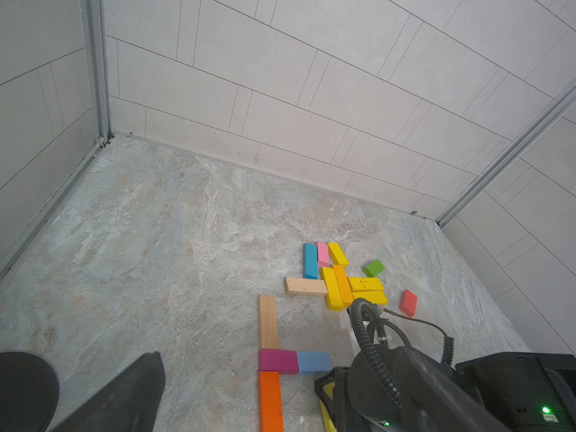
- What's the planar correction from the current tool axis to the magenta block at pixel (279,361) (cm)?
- Move the gripper 0.1 cm left and 25.7 cm down.
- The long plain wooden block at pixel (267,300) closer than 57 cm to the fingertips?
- Yes
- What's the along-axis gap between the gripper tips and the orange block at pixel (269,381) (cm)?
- Something like 15.3 cm.
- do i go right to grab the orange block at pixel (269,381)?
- No
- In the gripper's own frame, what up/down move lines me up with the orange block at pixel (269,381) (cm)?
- In the end effector's frame, the vertical correction needed to align with the orange block at pixel (269,381) is 25.7 cm down.
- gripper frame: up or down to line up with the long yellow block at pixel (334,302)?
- Move down.
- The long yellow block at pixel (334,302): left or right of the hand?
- Right for the long yellow block at pixel (334,302).
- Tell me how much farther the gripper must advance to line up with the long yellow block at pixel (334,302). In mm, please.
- 301 mm in the pointing direction.
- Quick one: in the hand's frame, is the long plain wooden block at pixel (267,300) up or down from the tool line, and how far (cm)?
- Go 22.3 cm down.
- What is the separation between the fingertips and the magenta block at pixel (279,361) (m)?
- It's 0.315 m.
